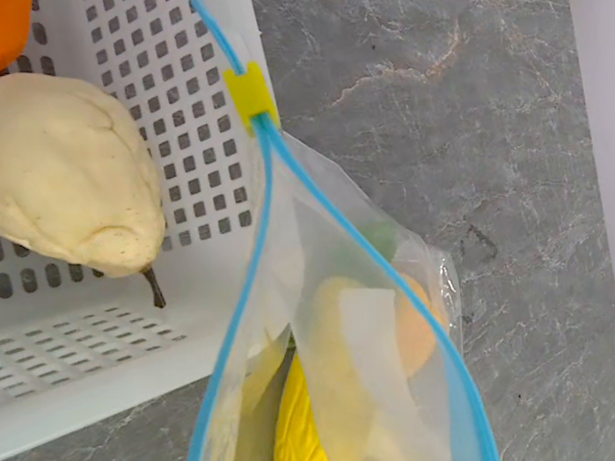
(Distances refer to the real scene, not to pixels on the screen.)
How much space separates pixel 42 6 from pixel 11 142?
10.6 centimetres

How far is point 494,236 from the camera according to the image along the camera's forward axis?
0.515 m

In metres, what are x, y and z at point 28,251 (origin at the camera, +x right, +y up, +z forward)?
(-0.121, -0.009, 0.330)

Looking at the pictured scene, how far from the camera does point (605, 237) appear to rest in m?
0.621

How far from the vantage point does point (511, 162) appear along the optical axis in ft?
1.788

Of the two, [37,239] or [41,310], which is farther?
[41,310]

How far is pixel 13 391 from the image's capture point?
9.64 inches

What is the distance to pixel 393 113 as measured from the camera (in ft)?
1.551

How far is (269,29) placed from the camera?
42.2 cm

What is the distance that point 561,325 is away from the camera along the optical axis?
1.807 ft

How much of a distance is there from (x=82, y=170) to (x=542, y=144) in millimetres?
449

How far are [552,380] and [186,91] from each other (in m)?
0.411

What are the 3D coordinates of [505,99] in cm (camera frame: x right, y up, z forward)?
(19.5, 12.1, 55.6)

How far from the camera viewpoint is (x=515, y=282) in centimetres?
52.3

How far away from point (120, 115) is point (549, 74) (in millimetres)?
475

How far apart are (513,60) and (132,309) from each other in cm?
43.1

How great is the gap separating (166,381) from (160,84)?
13.6cm

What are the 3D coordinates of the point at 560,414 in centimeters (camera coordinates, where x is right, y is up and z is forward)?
(24.1, -16.7, 52.8)

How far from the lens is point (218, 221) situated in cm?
30.2

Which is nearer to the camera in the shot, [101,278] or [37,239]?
[37,239]
